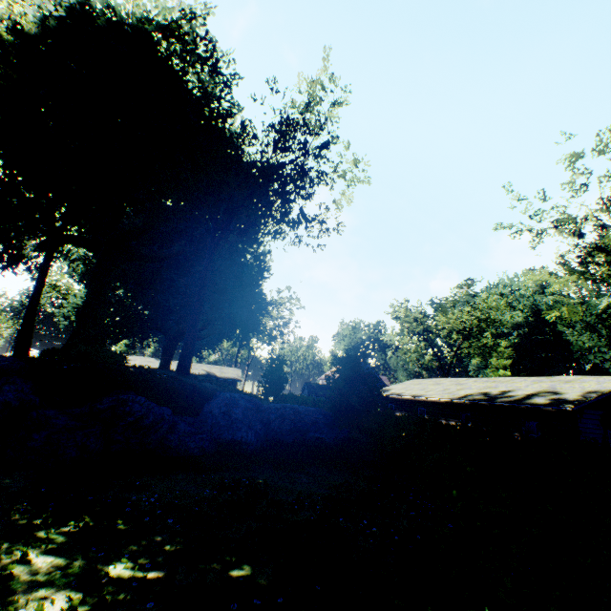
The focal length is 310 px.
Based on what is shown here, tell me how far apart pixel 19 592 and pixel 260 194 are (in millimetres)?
17784

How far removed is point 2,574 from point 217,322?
4572cm

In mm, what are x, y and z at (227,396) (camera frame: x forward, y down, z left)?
(14570, 4348, 3711)

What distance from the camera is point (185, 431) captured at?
13.1 metres

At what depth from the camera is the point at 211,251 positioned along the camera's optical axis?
64.8 ft

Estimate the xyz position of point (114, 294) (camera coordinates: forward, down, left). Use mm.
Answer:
(36375, -1307, 22791)

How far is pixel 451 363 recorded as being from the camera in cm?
4859

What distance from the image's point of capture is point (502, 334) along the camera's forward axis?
71188 millimetres

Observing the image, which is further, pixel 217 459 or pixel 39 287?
pixel 39 287

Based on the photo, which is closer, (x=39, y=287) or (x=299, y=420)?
(x=299, y=420)

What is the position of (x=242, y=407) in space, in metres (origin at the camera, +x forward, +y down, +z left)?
(14.70, 4.89, 3.01)

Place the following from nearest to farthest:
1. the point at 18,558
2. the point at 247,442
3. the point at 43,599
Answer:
1. the point at 43,599
2. the point at 18,558
3. the point at 247,442

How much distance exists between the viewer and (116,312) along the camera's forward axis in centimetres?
3616

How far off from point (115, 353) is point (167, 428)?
8162mm

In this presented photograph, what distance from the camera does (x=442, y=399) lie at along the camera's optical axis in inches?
931

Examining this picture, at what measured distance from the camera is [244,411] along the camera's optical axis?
1451cm

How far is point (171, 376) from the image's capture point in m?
15.1

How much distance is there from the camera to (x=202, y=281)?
18.8 m

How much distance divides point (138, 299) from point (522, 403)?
1627 inches

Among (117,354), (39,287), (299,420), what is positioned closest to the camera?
(299,420)

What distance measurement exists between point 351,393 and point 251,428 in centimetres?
484

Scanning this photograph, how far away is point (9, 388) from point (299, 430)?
440 inches

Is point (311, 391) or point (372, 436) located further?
point (311, 391)
